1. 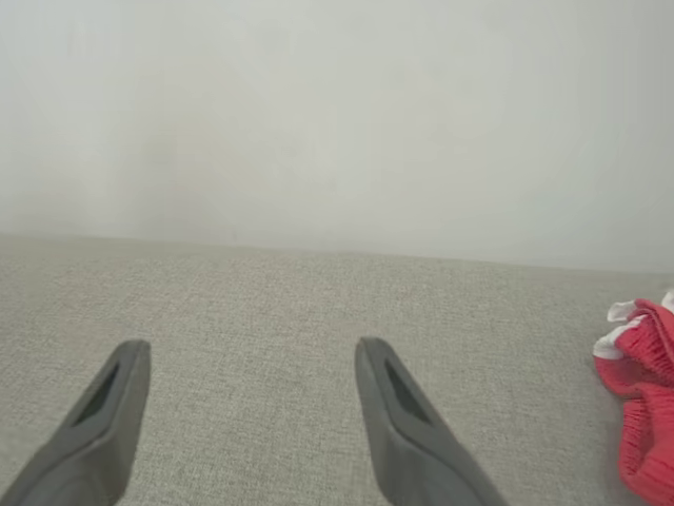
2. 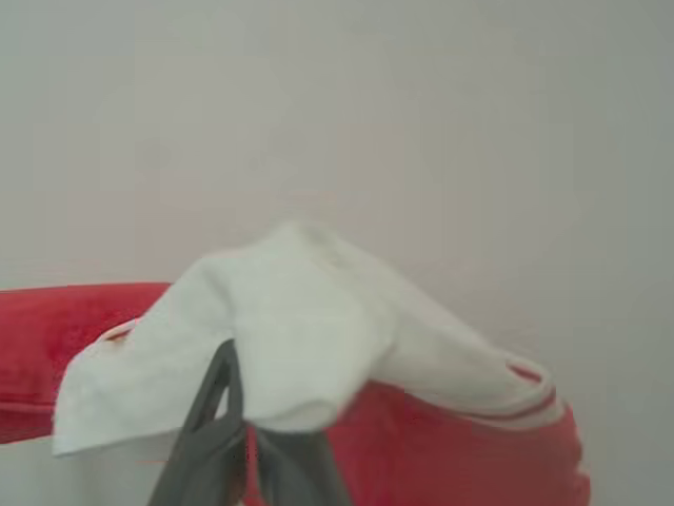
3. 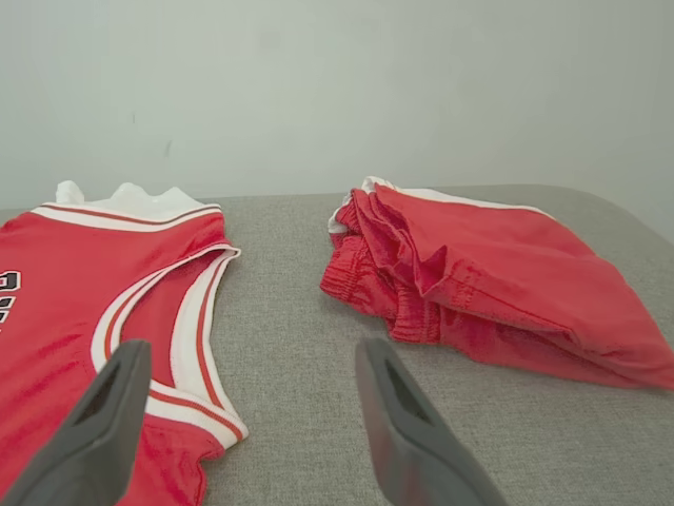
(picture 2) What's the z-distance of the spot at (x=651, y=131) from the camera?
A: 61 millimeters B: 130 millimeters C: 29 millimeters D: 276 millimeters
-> D
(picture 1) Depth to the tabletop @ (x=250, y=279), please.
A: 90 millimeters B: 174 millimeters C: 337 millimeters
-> C
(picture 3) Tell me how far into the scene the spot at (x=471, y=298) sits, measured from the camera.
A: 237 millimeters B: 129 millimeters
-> A
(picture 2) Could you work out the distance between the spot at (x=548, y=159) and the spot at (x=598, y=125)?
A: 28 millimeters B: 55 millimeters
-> A
